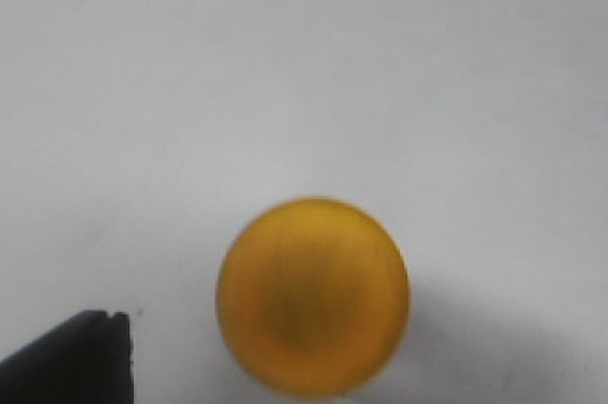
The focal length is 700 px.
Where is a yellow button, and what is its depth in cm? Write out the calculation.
Pixel: (312, 289)
Endpoints: (313, 198), (313, 396)
Apparent span = 396 - 198 = 198 px
True span ≈ 4.0 cm
Distance from the camera = focal length × true span / apparent span = 700 × 4.0 / 198 = 14.1 cm
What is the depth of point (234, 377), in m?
0.205
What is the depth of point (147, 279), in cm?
21.0
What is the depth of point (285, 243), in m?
0.143
